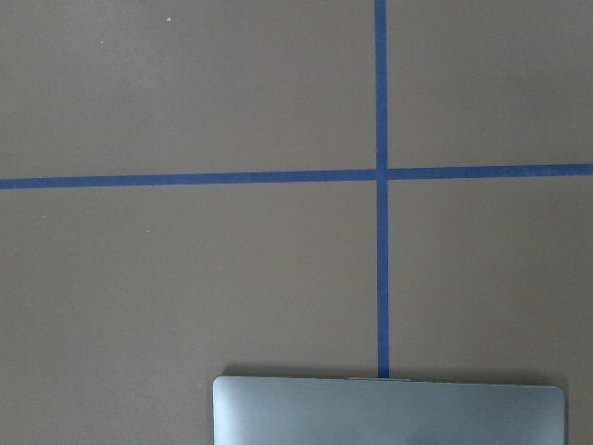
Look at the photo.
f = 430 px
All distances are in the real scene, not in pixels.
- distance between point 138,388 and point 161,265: 12.4 cm
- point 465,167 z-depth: 37.3 cm
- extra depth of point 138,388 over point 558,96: 6.1 cm
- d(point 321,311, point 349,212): 9.4 cm
